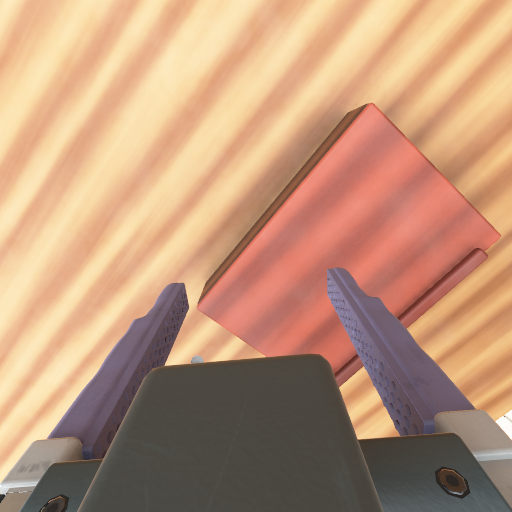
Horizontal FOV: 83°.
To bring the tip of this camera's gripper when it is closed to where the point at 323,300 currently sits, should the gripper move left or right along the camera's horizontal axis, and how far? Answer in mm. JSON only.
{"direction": "right", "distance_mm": 61}

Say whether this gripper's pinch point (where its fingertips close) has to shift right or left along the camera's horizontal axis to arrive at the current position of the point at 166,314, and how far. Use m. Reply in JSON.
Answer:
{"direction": "left", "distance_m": 0.041}

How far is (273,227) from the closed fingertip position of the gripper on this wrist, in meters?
0.084

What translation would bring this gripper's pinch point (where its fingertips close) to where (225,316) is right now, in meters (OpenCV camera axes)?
(-0.028, 0.037, 0.099)

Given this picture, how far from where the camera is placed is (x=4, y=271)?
314 mm

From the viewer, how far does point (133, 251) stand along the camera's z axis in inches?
12.06

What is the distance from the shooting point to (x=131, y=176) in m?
0.281

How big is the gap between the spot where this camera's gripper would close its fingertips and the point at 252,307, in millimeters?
100

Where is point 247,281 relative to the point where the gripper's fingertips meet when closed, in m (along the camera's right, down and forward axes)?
(-0.008, 0.004, 0.087)

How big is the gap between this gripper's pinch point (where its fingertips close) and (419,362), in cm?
9.5

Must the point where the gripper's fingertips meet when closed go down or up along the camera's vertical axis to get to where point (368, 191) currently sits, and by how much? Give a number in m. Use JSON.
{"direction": "up", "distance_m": 0.070}

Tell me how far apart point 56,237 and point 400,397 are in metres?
0.337

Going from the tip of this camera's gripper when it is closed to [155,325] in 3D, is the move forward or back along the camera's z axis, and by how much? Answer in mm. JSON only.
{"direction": "back", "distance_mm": 44}

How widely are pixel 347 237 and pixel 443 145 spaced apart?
13.7cm

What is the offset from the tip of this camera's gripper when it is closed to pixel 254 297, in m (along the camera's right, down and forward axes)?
(-0.002, 0.018, 0.092)

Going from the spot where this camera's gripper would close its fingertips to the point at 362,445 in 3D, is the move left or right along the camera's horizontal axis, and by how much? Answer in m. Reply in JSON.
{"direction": "right", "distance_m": 0.020}

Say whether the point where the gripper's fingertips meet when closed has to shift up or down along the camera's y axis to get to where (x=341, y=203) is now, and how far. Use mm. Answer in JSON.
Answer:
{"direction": "up", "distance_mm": 61}

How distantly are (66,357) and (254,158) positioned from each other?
32.3 cm

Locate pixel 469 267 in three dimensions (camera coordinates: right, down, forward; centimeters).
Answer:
(17.9, 1.0, 24.2)

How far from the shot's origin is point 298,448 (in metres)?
0.033
